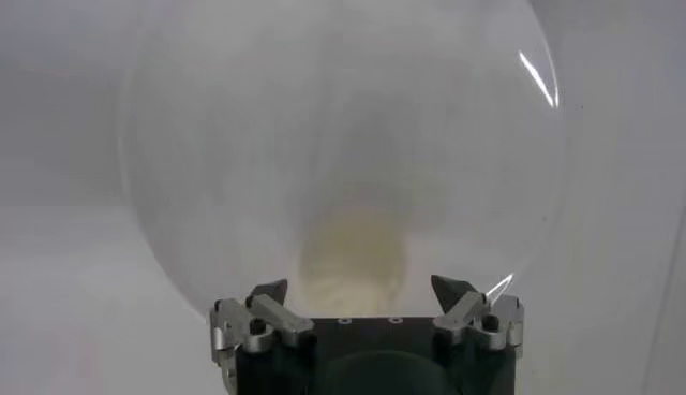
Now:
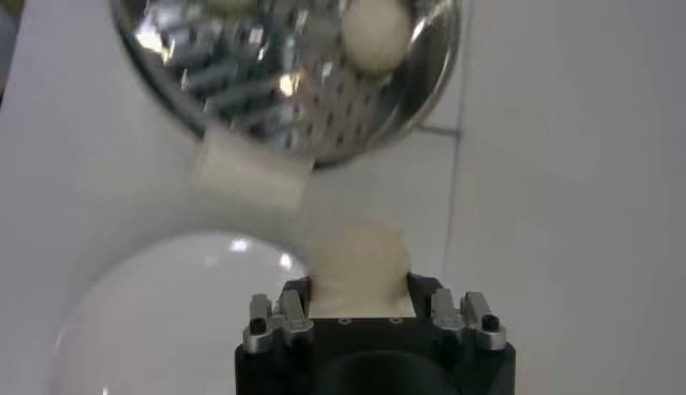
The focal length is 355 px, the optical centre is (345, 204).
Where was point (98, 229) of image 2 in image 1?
out of view
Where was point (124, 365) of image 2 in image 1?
[235, 141]
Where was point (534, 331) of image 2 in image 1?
out of view
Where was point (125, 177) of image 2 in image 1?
out of view
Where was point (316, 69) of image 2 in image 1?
out of view
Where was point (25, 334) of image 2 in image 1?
[80, 72]
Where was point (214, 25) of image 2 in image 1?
out of view
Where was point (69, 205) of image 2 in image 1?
out of view
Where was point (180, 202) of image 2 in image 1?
out of view
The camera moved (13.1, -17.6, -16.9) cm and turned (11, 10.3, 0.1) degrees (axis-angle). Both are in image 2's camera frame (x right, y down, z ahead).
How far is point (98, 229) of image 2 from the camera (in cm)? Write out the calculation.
Match in image 1: out of view, so can't triangulate
Depth by eye ≈ 39.2 cm
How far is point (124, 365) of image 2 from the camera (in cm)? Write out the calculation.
Match in image 1: (235, 141)
Lens distortion: small
With the camera's turn undone = (235, 141) rotated by (-11, -10.3, -0.1) degrees = (162, 208)
Shift in y = 208 - 365 = -157 px
Pixels from centre = 208 - 204 = 4 px
Depth = (focal length × move down - pixels from centre × move ahead) / shift = (355 × (-17.6) - 4 × (-16.9)) / (-157) = (-6248 - (-67.6)) / (-157) = -6180.4 / (-157) = 39.4 cm
